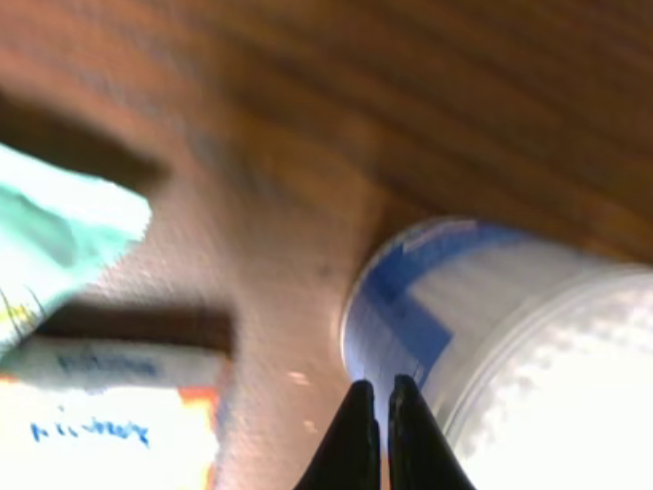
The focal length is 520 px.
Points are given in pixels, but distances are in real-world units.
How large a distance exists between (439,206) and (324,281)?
0.145 ft

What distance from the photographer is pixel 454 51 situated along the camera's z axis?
156 millimetres

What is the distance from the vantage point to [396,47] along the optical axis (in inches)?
5.99

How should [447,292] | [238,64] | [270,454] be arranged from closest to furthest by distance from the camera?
[447,292], [238,64], [270,454]

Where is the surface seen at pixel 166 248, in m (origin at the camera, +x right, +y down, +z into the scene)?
(-0.045, 0.001, 0.151)

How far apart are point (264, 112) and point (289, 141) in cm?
1.1

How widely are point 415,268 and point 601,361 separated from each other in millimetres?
56

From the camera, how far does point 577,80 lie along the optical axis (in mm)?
166

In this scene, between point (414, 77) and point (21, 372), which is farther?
point (414, 77)

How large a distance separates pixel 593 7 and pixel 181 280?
15.7cm

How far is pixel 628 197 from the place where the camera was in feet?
0.589

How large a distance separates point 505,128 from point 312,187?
6.7 cm

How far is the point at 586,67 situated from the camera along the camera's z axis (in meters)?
0.166

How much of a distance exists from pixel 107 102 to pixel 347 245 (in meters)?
0.077

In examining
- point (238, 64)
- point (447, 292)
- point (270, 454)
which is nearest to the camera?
point (447, 292)

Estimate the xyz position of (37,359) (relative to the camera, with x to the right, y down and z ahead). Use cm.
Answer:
(-7.1, 2.8, 13.5)

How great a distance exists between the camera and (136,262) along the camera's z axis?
151 mm

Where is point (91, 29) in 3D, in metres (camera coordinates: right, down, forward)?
(-0.060, -0.055, 0.136)

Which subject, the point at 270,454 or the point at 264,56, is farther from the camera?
the point at 270,454

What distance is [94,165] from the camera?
14.3 cm

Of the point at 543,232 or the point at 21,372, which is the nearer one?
the point at 21,372

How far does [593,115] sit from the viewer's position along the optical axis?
17.0cm

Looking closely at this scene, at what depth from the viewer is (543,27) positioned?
6.29 inches
